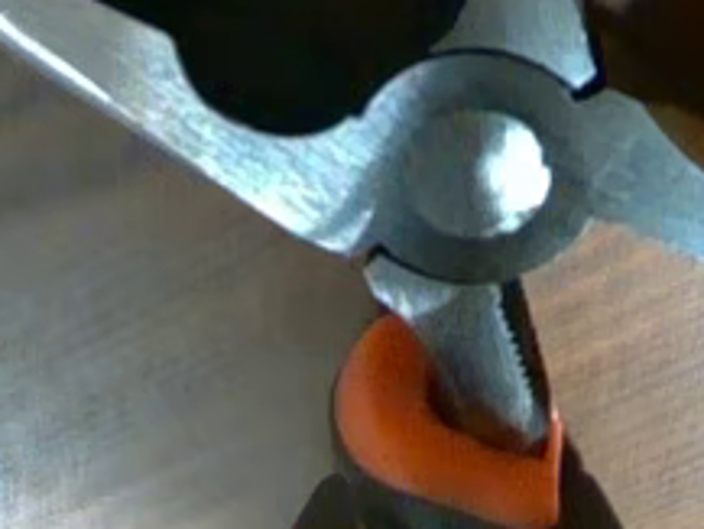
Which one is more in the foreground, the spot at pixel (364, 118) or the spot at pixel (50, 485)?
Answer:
spot at pixel (364, 118)
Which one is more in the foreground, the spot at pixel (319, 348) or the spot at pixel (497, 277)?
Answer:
spot at pixel (497, 277)
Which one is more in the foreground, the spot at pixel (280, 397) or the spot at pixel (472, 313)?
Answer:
spot at pixel (472, 313)
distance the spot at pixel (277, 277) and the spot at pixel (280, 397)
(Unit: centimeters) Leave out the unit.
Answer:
1.3
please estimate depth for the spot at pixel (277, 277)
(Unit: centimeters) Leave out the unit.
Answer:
8.8
